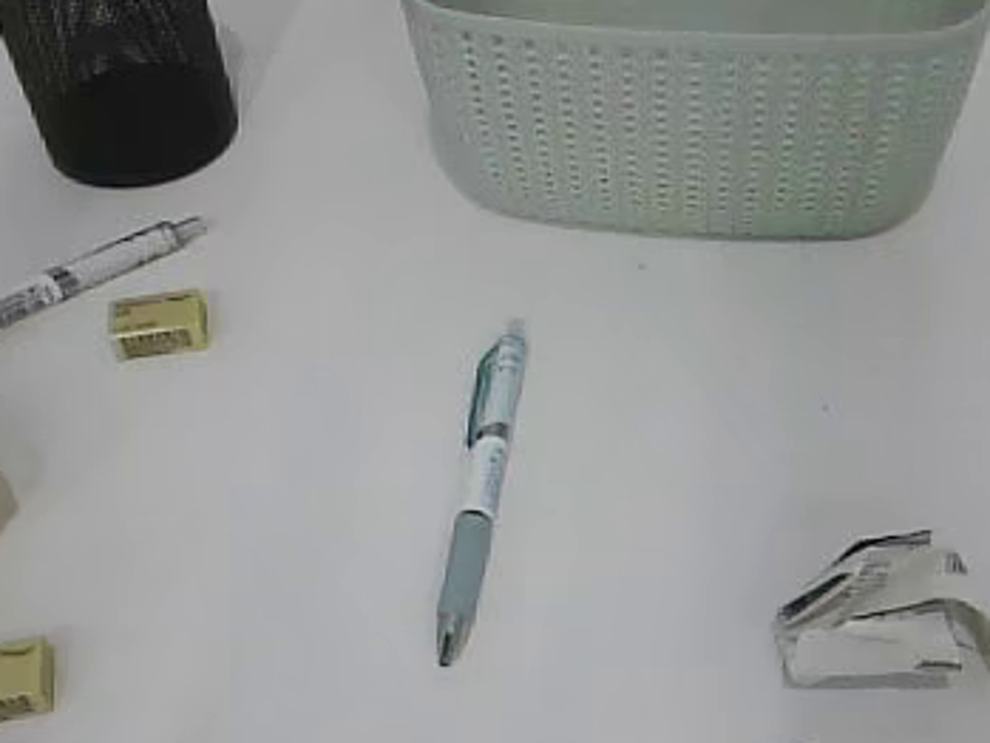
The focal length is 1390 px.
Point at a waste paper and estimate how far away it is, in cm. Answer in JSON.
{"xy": [883, 619], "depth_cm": 40.1}
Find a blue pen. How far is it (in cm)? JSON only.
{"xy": [483, 483], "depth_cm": 43.6}
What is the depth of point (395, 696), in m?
0.40
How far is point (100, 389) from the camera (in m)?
0.48
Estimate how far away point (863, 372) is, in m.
0.47
